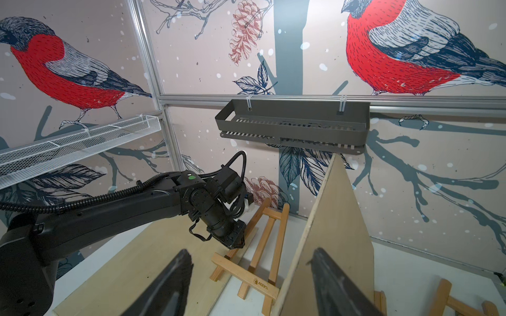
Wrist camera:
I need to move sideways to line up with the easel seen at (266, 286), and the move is 3.1 centimetres to the right.
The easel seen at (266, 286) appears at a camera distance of 40.0 centimetres.
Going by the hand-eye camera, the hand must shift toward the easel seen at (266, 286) down.
